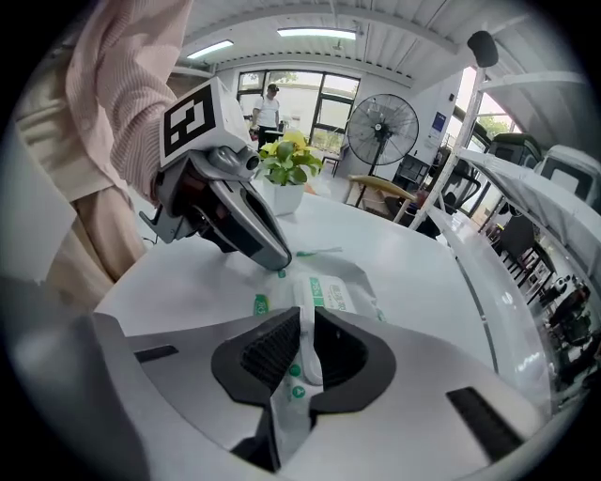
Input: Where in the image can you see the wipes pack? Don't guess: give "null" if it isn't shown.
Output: (331, 293)
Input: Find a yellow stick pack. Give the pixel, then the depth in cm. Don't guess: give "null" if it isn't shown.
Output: null
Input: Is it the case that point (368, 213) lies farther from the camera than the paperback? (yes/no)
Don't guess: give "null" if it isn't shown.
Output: null
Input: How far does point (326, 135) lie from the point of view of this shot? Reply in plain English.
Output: In camera coordinates, point (326, 135) has a depth of 318.2 cm.
